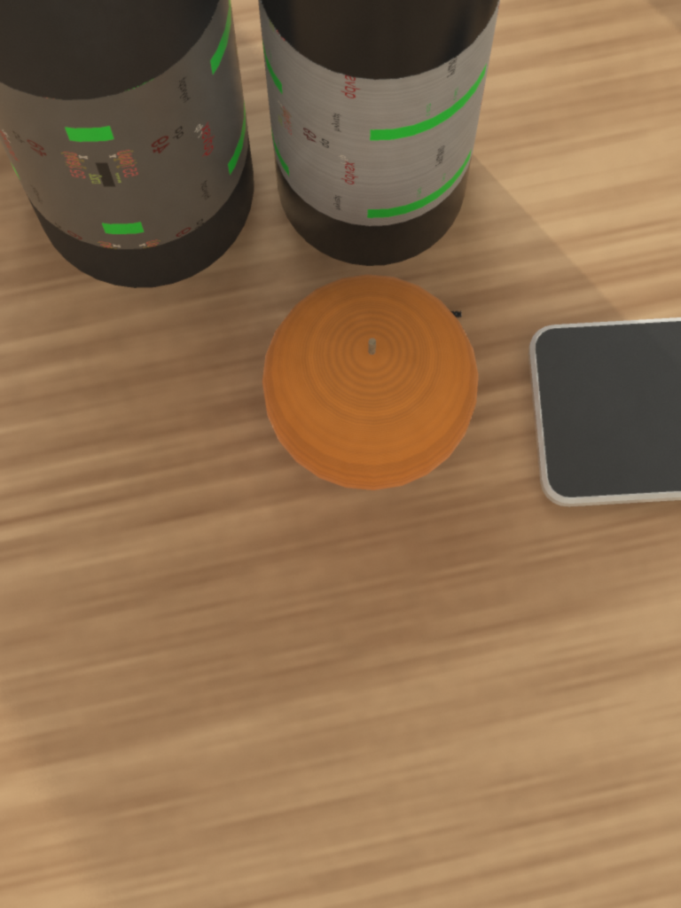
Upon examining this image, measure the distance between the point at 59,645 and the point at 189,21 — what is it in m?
0.239

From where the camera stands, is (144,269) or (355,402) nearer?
(355,402)

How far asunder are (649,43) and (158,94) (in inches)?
9.96

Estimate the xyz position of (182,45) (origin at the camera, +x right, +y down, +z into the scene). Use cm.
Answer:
(-4.7, -12.0, 45.0)

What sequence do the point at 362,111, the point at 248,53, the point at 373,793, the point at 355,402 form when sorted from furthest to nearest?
the point at 248,53
the point at 373,793
the point at 355,402
the point at 362,111

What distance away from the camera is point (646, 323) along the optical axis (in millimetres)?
589

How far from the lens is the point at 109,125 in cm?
46.9

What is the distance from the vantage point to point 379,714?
560 millimetres

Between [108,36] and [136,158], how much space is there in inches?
2.93

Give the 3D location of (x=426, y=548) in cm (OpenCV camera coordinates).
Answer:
(3.2, 3.6, 57.5)

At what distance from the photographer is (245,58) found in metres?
0.627

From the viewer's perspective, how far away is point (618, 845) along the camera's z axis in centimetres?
54.7

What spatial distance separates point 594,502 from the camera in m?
0.573

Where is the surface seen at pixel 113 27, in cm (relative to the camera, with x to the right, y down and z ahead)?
(-6.2, -11.7, 41.9)

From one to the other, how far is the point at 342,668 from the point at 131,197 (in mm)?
186

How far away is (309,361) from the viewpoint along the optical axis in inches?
20.62

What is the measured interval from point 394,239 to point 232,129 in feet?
0.267

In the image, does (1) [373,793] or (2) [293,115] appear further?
(1) [373,793]

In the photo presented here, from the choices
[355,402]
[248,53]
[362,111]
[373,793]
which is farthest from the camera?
[248,53]

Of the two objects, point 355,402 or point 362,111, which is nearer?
point 362,111

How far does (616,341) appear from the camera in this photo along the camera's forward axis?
587 millimetres

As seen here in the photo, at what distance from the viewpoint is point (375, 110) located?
0.478 metres

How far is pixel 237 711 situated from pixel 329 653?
4.0 centimetres
